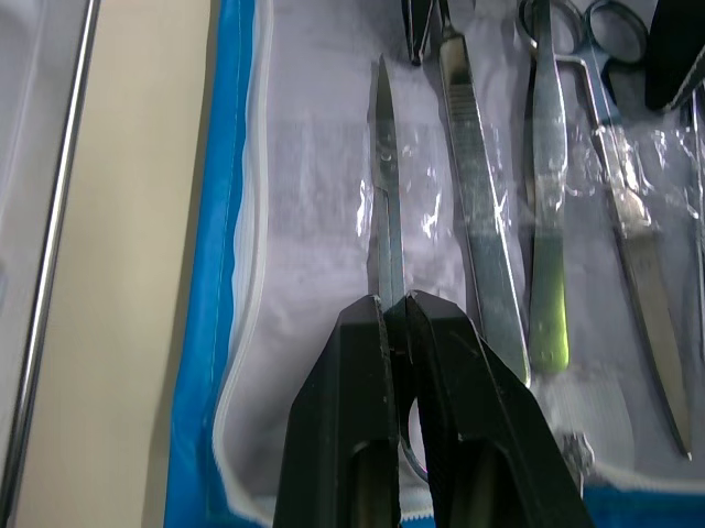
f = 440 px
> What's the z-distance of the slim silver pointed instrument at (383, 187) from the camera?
Around 4.6 inches.
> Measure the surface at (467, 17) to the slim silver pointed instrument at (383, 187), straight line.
Around 2.6 inches.
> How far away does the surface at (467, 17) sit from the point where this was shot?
Around 5.2 inches.
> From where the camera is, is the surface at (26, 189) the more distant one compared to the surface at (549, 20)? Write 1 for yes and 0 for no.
0
